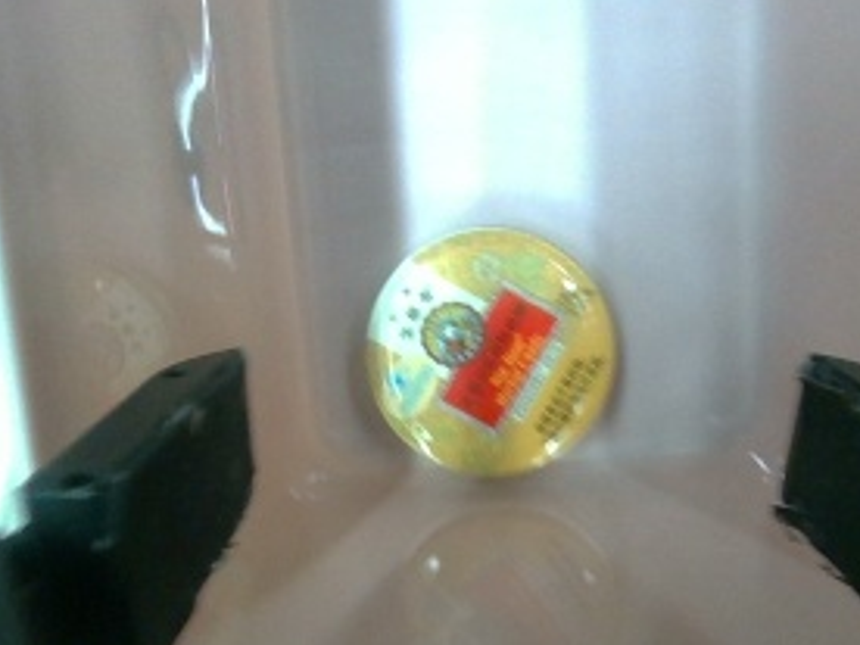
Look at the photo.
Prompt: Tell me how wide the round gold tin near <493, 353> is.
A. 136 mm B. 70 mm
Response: B

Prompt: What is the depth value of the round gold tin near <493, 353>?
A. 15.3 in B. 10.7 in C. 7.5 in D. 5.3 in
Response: C

